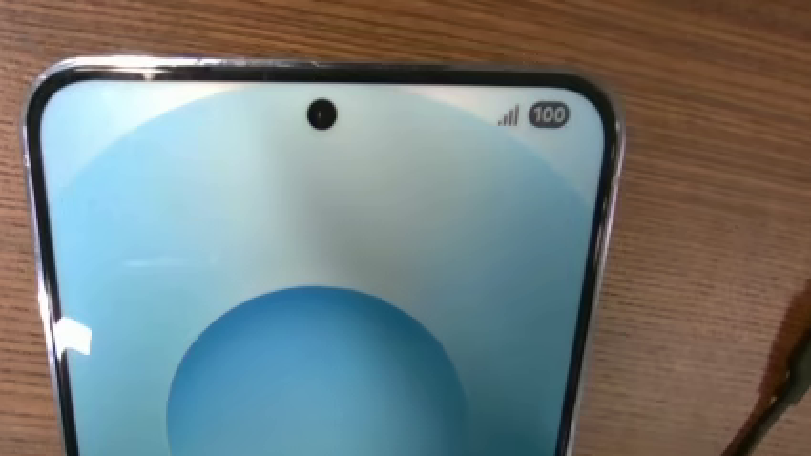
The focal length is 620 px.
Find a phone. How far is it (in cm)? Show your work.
Pixel: (323, 224)
Opposite edges: (50, 358), (581, 358)
Size in the image = 581 - 50 = 531 px
Actual size ≈ 6.9 cm
Distance = focal length × actual size / size in the image = 620 × 6.9 / 531 = 8.1 cm
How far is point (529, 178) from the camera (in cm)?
7.3
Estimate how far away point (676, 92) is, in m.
0.18
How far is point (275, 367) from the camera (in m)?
0.08
